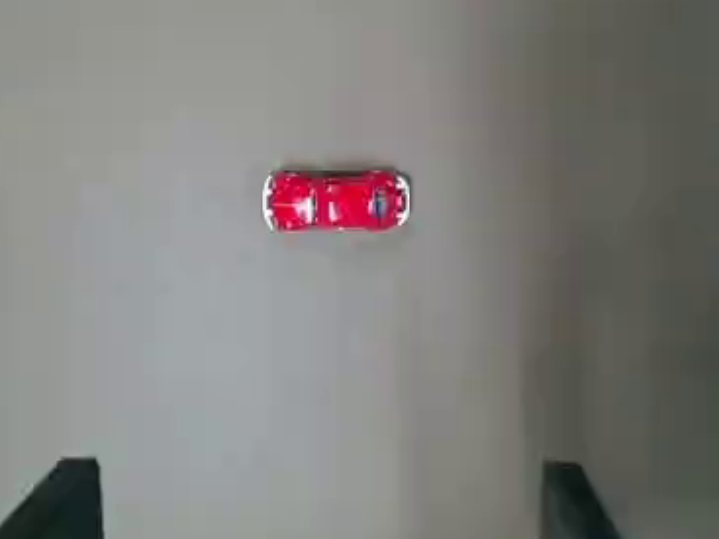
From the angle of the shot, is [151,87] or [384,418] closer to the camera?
[151,87]

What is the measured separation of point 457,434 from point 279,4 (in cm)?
39.1

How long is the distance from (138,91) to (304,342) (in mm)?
248

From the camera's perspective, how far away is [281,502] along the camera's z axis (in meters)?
0.686

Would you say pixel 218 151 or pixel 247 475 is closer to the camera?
pixel 218 151

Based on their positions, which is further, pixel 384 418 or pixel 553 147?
pixel 384 418

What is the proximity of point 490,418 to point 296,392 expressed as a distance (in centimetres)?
17.0

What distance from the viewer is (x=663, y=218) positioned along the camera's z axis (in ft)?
2.060

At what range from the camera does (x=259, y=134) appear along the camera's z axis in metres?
0.615

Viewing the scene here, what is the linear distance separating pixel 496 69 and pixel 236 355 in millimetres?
323

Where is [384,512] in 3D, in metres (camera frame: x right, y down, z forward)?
(0.023, 0.216, 0.688)

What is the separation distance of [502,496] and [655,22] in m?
0.423

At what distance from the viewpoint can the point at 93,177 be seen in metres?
0.623

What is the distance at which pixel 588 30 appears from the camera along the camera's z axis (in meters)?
0.595

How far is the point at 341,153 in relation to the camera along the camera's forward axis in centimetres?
61.8

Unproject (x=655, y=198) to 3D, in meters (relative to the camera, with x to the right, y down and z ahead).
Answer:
(0.245, -0.059, 0.624)

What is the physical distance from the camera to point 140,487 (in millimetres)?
683

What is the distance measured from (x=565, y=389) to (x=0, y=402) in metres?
0.490

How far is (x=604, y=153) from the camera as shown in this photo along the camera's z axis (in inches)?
24.28

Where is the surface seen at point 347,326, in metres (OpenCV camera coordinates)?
(-0.010, 0.048, 0.650)

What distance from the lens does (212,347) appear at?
0.655 metres
